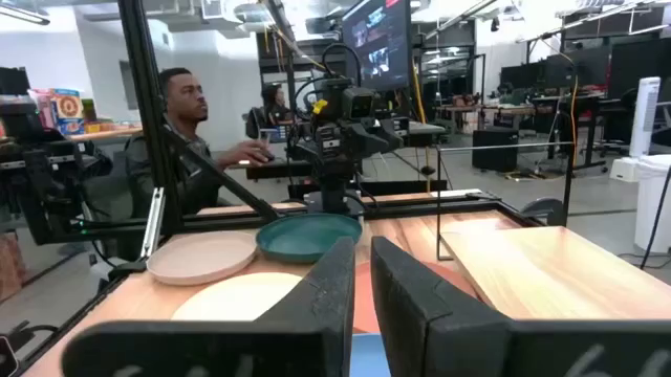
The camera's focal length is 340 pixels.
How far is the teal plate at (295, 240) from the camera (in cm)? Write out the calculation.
True size ≈ 19.1 cm
Edge pixels: (256, 238), (359, 238)
Size in pixels = 359 - 256 = 103 px
Distance = focal length · true size / size in pixels = 340 · 19.1 / 103 = 63.0 cm
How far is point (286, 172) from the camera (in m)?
1.199
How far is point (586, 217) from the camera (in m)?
2.627
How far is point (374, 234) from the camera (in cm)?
66.9
